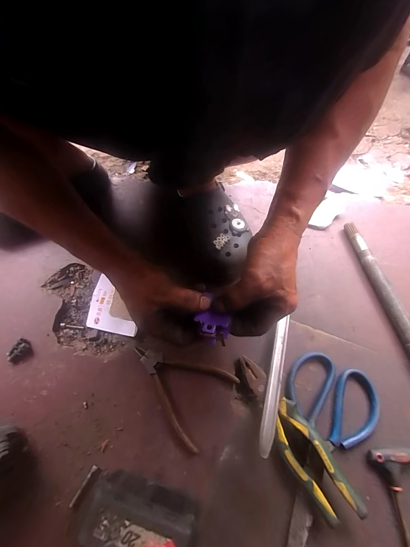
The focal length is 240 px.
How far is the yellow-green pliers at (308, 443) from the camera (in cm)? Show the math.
Edge pixels: (238, 367), (339, 518)
True size parallel to the image plane ≈ 23.4 cm
Size in the image = √((339 - 238)² + (518 - 367)²) = 182 px
Distance from the camera = focal length × true size / size in the image = 240 × 23.4 / 182 = 30.9 cm
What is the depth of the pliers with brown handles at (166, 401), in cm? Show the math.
Edge pixels: (135, 346), (197, 454)
True size parallel to the image plane ≈ 17.6 cm
Size in the image = √((197 - 135)² + (454 - 346)²) = 125 px
Distance from the camera = focal length × true size / size in the image = 240 × 17.6 / 125 = 33.8 cm
